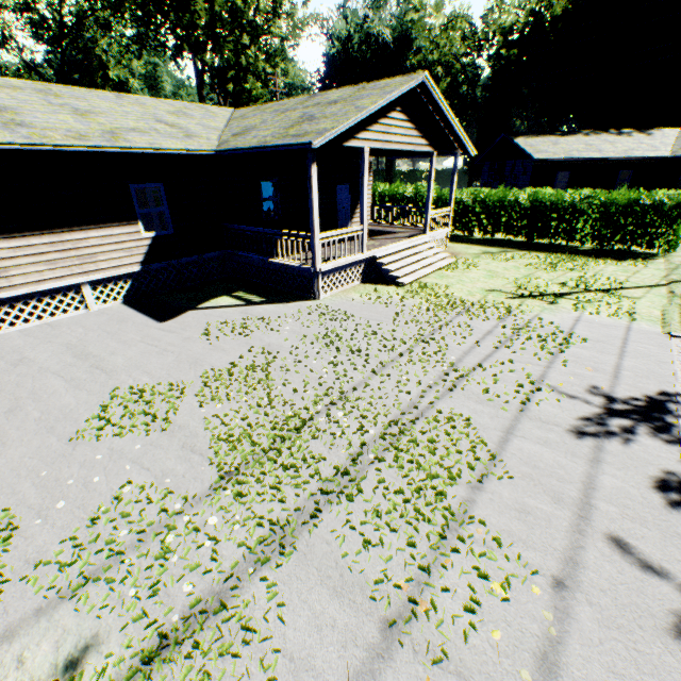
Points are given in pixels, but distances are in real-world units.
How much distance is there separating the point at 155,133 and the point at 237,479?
11.3 m

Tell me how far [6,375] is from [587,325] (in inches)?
549

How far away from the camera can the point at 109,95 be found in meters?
13.1

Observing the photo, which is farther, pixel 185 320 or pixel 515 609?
pixel 185 320

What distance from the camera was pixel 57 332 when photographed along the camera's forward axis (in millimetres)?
9242

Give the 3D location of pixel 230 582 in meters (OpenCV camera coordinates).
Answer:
(-1.14, 2.50, 3.52)

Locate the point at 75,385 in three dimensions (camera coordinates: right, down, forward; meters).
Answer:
(-5.36, 0.91, 6.88)

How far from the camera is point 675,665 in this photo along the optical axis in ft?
9.45

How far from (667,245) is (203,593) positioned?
21.2 meters

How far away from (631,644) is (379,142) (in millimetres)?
12635

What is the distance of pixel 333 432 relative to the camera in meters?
5.45

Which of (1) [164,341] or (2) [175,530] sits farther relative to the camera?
(1) [164,341]

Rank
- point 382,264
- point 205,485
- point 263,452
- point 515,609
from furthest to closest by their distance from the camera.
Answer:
point 382,264 → point 263,452 → point 205,485 → point 515,609

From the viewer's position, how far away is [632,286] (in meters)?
12.0

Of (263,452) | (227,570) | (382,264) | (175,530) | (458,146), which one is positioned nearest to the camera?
(227,570)

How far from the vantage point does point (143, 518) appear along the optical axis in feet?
13.6

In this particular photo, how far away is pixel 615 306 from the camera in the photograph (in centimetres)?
1029

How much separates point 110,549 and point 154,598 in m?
0.89

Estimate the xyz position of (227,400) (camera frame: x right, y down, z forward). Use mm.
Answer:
(-2113, 1121, 6348)

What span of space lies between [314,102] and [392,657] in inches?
599

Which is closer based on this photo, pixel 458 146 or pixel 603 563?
pixel 603 563

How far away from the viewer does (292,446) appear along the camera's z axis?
5.24m

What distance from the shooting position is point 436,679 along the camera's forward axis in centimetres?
282
